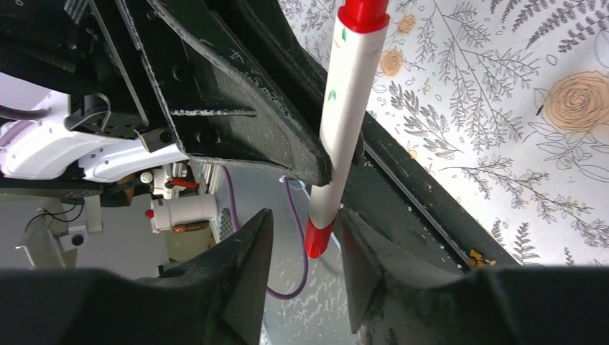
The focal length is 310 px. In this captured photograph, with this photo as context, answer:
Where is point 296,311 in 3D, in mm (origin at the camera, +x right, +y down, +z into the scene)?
(-18, 233, 532)

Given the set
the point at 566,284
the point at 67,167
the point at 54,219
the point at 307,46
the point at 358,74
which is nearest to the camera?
the point at 566,284

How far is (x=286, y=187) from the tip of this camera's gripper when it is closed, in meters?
0.385

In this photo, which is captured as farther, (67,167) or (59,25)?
(67,167)

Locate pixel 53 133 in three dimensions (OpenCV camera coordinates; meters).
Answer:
(-0.236, -0.040, 0.285)

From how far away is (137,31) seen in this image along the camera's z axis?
0.402 ft

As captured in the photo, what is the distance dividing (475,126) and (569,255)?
11.7 cm

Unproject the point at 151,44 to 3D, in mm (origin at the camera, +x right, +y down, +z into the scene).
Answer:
(-64, -54, 126)

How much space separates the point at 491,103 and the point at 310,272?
35.0 centimetres

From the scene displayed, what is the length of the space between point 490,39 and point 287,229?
1.317 feet

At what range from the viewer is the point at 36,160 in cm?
32.7

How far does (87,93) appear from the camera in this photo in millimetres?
216

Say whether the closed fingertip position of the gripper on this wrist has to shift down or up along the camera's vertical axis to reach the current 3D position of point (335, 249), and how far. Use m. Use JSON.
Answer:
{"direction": "down", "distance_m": 0.083}

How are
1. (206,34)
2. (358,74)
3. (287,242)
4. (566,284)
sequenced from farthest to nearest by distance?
(287,242)
(206,34)
(358,74)
(566,284)

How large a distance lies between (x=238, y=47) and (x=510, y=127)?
226 millimetres

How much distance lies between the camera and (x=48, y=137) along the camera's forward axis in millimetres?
292

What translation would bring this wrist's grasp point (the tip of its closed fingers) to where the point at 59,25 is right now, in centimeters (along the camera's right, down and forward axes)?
(-13.2, -9.9, 1.5)

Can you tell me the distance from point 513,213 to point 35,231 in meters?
0.776

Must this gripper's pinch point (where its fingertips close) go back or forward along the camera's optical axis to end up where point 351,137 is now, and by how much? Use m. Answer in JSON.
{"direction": "back", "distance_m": 0.050}

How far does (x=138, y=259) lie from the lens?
2179mm

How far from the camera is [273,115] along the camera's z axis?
0.106 meters

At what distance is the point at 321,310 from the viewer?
470mm

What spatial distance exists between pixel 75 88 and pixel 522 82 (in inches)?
12.59

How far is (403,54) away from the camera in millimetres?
323

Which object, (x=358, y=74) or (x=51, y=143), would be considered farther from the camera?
(x=51, y=143)

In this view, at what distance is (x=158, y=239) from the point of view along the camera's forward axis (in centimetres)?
235.4

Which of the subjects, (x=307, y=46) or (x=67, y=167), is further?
(x=307, y=46)
